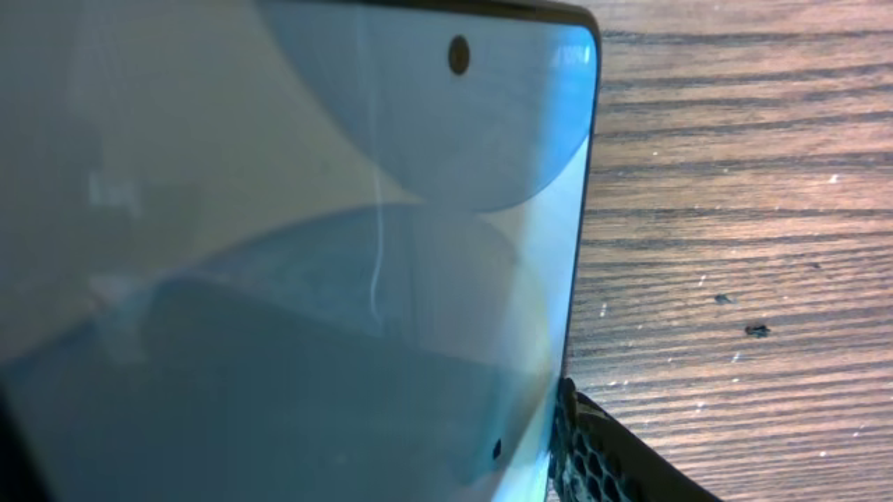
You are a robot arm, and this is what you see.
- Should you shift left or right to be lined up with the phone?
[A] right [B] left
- [B]
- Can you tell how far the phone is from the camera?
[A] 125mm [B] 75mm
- [B]
